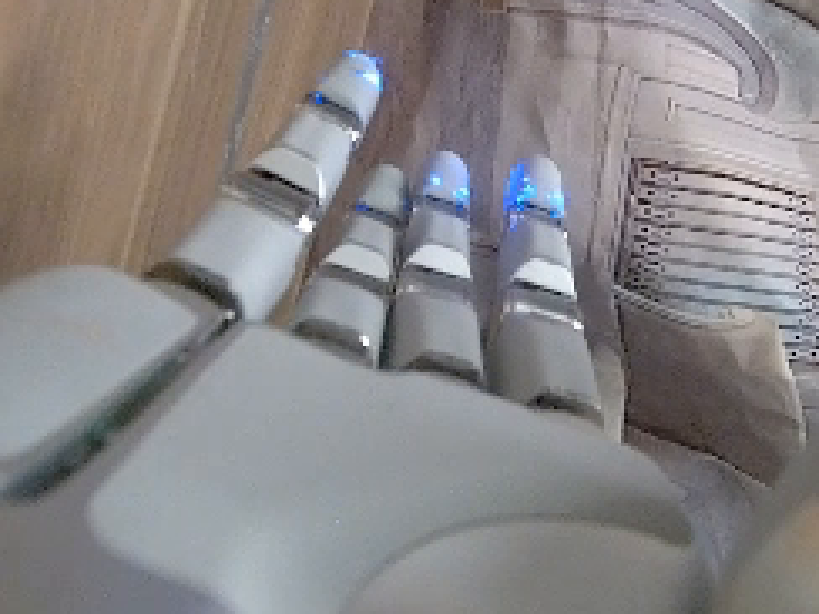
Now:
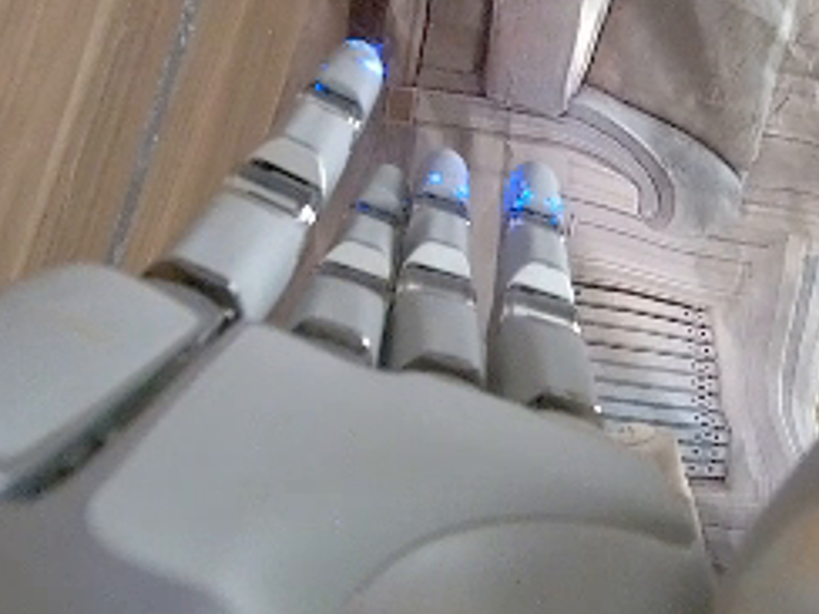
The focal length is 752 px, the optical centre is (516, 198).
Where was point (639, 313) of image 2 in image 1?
[742, 199]
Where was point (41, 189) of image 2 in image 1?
[170, 59]
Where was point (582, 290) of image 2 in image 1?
[681, 175]
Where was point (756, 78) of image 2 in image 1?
out of view
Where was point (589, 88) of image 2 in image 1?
out of view
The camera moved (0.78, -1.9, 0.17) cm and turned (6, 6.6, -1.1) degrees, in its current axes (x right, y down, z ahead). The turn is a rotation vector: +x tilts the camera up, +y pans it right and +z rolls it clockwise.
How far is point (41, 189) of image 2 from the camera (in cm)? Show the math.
Match in image 1: (170, 59)
Lens distortion: small, but non-square pixels can throw off triangulation
Depth by eye ~ 26.5 cm
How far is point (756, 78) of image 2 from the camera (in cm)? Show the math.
Match in image 1: out of view, so can't triangulate
Depth by eye ~ 62.4 cm
